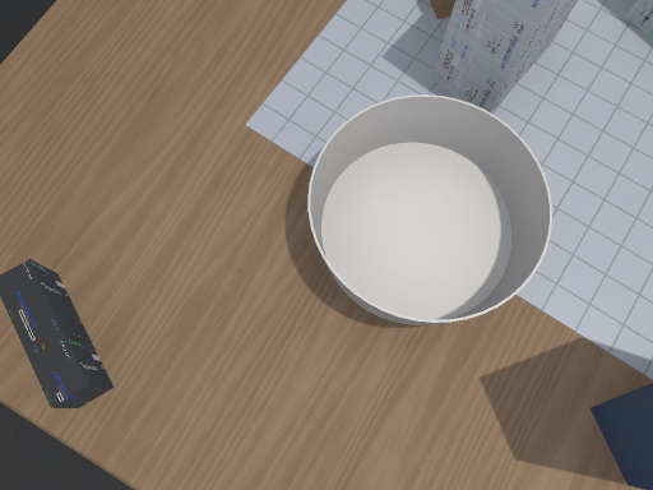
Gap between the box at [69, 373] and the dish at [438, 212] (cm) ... 14
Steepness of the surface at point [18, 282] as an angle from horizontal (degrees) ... 0
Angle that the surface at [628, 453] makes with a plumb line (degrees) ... 0
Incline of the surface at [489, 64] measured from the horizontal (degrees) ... 90
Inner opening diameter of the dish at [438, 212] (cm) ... 13
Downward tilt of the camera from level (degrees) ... 73
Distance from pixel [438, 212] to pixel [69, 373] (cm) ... 23
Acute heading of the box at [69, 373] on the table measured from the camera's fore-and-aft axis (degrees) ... 32
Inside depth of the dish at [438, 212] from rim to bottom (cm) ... 5
